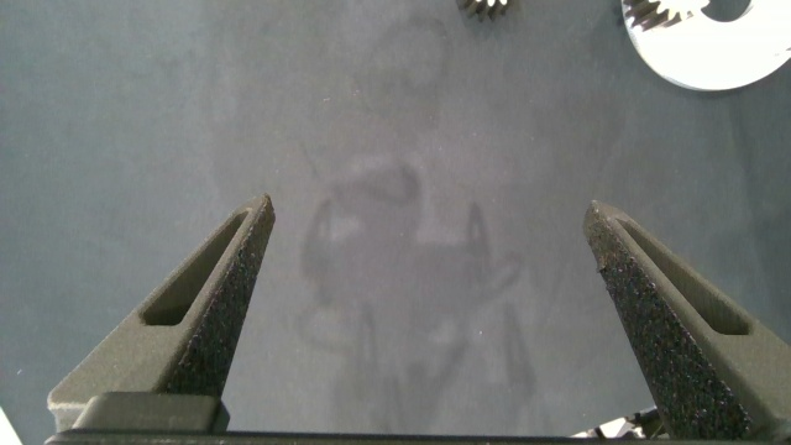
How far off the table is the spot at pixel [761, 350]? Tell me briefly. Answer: It's 219 mm up.
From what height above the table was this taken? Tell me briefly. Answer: The camera is at 285 mm.
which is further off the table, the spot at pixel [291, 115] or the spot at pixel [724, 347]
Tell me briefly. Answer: It's the spot at pixel [724, 347].
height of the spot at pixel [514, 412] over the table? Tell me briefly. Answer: It's 0 mm up.
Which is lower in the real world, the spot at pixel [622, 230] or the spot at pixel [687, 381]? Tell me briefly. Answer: It's the spot at pixel [622, 230].
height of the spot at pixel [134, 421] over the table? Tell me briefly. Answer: Its height is 231 mm.
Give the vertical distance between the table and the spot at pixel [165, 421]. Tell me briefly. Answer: Its height is 230 mm.
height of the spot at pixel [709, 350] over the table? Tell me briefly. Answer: Its height is 219 mm.
